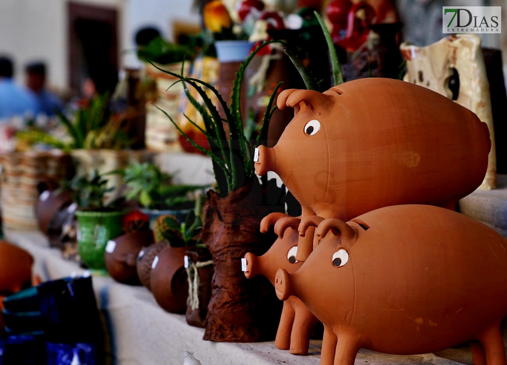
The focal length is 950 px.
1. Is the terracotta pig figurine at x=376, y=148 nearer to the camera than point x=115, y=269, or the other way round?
The terracotta pig figurine at x=376, y=148 is closer.
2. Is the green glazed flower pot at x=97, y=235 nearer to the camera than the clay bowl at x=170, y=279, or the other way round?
The clay bowl is closer.
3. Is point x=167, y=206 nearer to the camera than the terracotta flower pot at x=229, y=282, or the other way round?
The terracotta flower pot at x=229, y=282 is closer.
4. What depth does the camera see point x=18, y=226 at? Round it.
The depth is 1.9 m.
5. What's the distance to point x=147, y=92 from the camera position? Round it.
1.9 m or so.
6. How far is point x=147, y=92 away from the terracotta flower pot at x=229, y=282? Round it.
Just about 0.9 m.
